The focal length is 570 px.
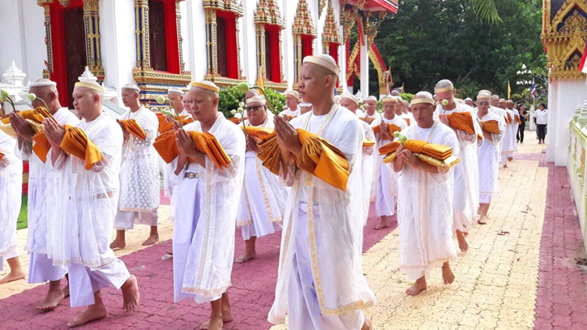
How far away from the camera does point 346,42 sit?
2191 centimetres

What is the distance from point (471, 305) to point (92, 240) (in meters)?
3.28

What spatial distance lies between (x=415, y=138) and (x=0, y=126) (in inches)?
160

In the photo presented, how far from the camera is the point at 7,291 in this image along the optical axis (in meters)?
5.73

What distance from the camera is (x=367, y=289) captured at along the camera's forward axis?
3.60 metres

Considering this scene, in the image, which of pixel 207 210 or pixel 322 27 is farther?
pixel 322 27

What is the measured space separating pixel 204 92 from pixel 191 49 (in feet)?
30.9

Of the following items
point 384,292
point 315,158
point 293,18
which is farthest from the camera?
point 293,18

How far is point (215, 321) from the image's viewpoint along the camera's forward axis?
4.37 meters

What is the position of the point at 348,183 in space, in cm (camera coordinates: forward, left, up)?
(357, -34, -12)

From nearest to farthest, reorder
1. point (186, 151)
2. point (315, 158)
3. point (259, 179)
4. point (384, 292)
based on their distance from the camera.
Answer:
point (315, 158), point (186, 151), point (384, 292), point (259, 179)

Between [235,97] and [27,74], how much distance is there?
4.40m

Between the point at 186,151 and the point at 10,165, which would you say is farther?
the point at 10,165

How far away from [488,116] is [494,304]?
5.20 m

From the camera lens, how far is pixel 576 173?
34.1ft

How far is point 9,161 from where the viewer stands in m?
5.76

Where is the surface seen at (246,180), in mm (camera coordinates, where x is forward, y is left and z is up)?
(7014, 573, -190)

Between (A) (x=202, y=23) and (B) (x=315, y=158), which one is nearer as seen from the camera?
(B) (x=315, y=158)

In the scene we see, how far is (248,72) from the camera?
1582 centimetres

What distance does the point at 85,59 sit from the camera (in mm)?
11715

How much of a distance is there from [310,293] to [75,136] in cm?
229

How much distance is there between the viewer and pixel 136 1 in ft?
37.6

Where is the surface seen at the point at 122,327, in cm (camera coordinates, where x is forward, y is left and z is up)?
(467, 140, -133)
